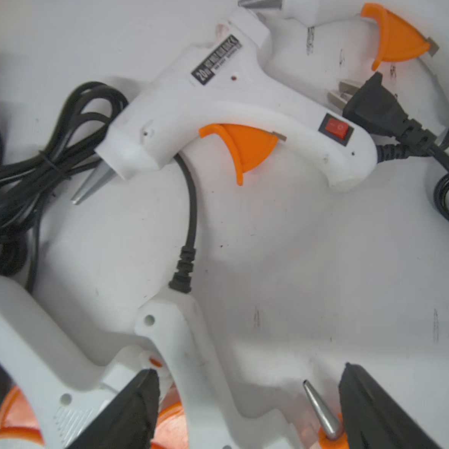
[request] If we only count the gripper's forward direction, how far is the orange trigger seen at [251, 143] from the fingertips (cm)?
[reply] 7.7 cm
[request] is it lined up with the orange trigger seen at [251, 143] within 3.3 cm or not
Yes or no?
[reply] no
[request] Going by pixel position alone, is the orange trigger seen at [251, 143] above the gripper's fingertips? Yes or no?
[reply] yes
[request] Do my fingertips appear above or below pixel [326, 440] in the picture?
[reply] above
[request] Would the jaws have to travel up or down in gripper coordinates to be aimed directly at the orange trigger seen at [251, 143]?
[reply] up
